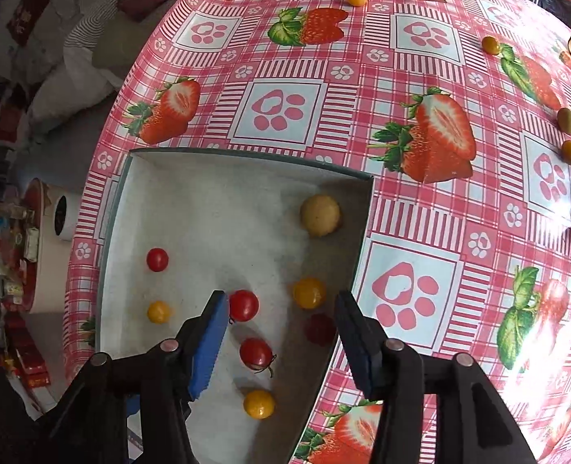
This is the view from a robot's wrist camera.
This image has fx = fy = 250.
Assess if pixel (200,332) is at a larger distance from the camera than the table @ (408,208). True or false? false
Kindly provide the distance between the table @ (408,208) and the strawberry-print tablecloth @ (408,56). ~14.8 cm
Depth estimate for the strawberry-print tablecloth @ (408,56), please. ~16.8 cm
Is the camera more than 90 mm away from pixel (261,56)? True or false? true
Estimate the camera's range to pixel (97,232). ~21.0 cm
